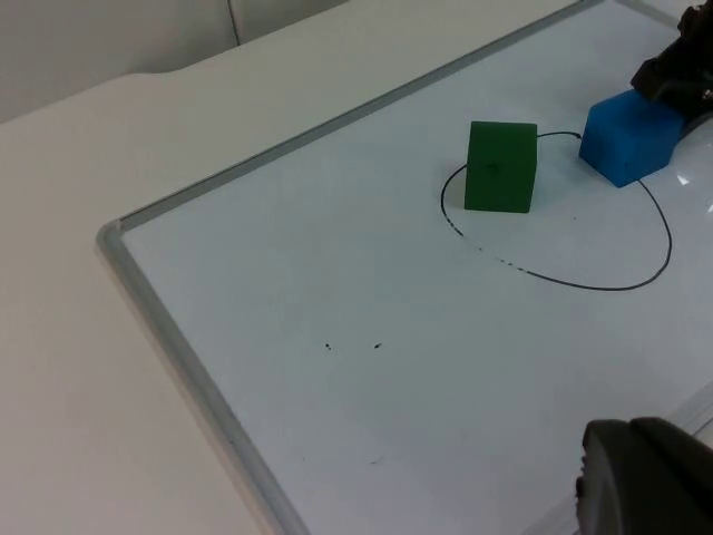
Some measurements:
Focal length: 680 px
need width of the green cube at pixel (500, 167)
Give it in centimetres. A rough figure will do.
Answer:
5 cm
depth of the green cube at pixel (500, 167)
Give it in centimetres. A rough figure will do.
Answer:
50 cm
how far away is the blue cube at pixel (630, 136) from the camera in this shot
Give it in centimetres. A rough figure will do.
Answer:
51 cm
